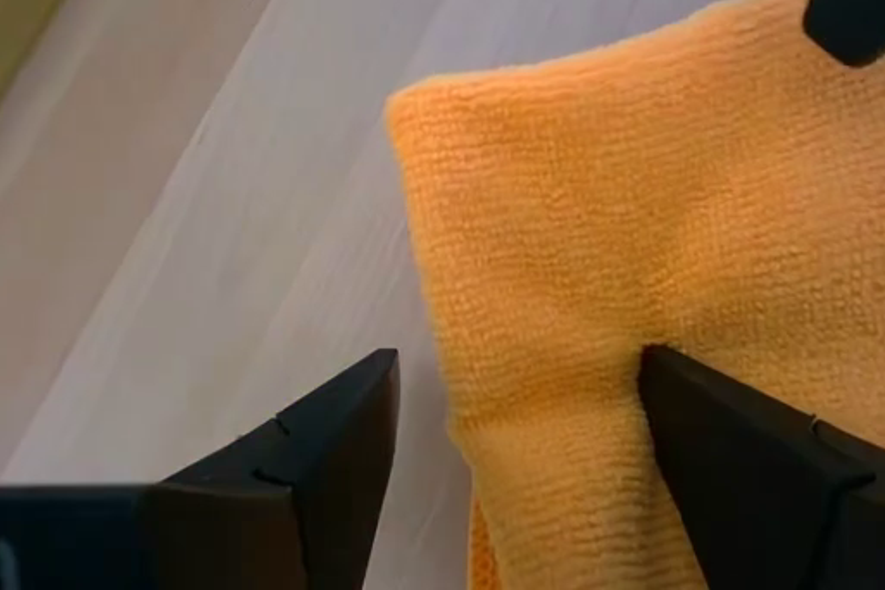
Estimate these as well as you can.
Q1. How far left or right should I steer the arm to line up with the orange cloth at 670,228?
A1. 1.1 inches right

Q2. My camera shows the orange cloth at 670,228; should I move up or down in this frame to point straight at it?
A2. up

